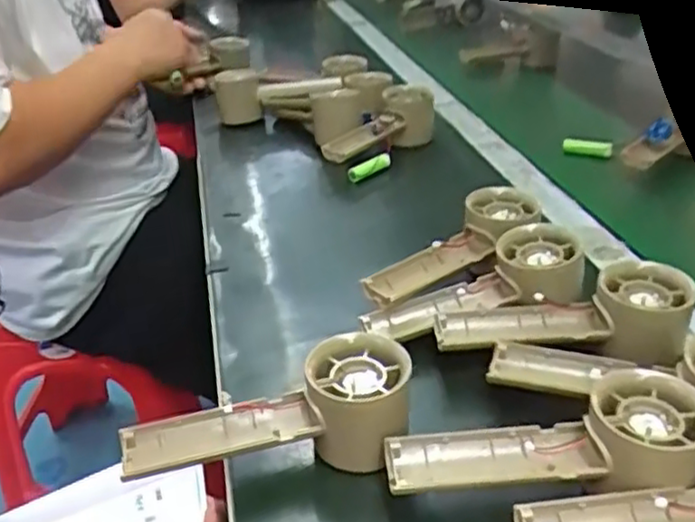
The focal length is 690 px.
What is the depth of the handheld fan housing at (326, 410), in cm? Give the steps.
Edges: (119, 432), (409, 422)
Physical span ≈ 16.0 cm
Span in the image = √((409 − 119)² + (432 − 422)²) = 290 px
Depth = focal length × physical span / span in the image = 690 × 16.0 / 290 = 38.1 cm
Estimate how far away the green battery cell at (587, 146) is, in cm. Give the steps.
Edges: (561, 145), (612, 150)
Physical span ≈ 5.5 cm
Span in the image = √((612 − 561)² + (150 − 145)²) = 51 px
Depth = focal length × physical span / span in the image = 690 × 5.5 / 51 = 74.4 cm
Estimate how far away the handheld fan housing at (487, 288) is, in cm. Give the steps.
Edges: (359, 318), (584, 266)
Physical span ≈ 15.8 cm
Span in the image = √((584 − 359)² + (318 − 266)²) = 231 px
Depth = focal length × physical span / span in the image = 690 × 15.8 / 231 = 47.2 cm
